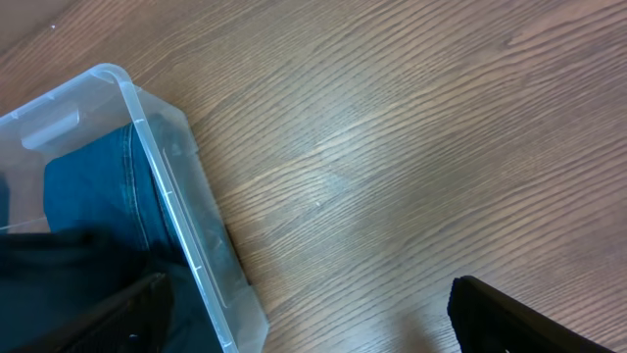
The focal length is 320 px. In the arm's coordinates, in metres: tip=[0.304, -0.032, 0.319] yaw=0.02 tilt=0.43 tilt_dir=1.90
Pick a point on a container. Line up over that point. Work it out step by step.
Container: pixel (96, 102)
Where the gripper would land: (345, 196)
Offset right in the picture ≈ -0.281 m
Offset up in the picture ≈ 0.111 m
Picture right, in the arm's axes = (cos(yaw), sin(yaw)) = (cos(0.02), sin(0.02)) = (1.000, 0.020)
Picture up, in the arm's axes = (-sin(yaw), cos(yaw)) = (-0.020, 1.000)
Move = offset right × picture right + offset up × picture up = -0.281 × (1.000, 0.020) + 0.111 × (-0.020, 1.000) = (-0.283, 0.105) m
Goal = tip + move = (0.304, -0.032) + (-0.283, 0.105) = (0.021, 0.073) m
Length of the move = √((-0.283)² + 0.105²) = 0.302 m
Lined up to begin with (within 0.02 m)? 0.302 ≥ 0.02, so no
